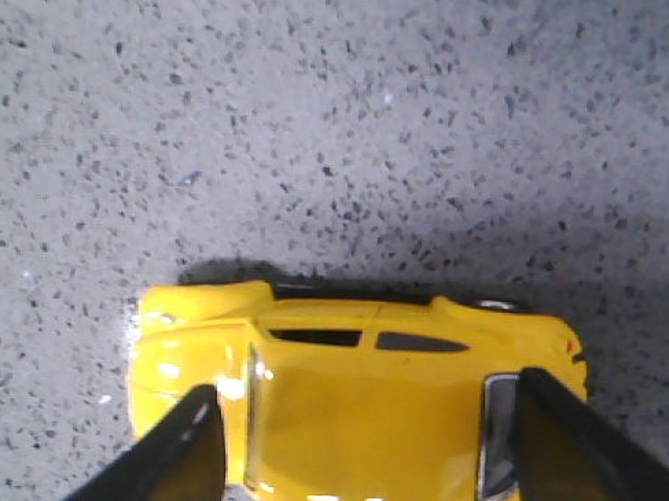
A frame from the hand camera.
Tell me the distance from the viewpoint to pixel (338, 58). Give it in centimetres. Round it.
16 cm
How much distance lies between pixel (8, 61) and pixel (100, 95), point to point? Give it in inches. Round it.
1 in
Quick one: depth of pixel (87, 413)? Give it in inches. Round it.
7 in
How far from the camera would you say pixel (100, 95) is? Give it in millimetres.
173 mm
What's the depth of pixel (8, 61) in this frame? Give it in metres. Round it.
0.18 m
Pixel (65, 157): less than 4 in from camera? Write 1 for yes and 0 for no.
0
